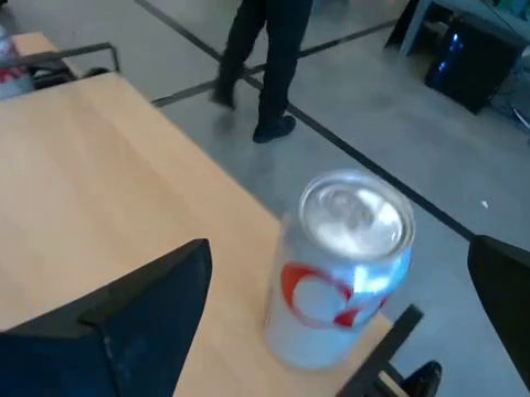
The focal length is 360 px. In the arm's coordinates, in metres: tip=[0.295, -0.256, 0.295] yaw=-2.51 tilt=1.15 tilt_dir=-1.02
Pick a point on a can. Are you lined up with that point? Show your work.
Can: at (348, 229)
Going straight down, the gripper lands: below the image
Gap right in the image ≈ 0.013 m
Gap up in the image ≈ 0.039 m
Image right, in the arm's axes = (cos(yaw), sin(yaw)) = (cos(-2.51), sin(-2.51)) = (-0.807, -0.590)
Image up, in the arm's axes = (-sin(yaw), cos(yaw)) = (0.590, -0.807)
Move = gap right · image right + gap up · image up = 0.013 · (-0.807, -0.590) + 0.039 · (0.590, -0.807) = (0.013, -0.039) m
Target = tip + move = (0.295, -0.256) + (0.013, -0.039) = (0.308, -0.295) m
Length of the move = √(0.013² + (-0.039)²) = 0.041 m
Lined up (within 0.02 m)? 0.041 ≥ 0.02, so no
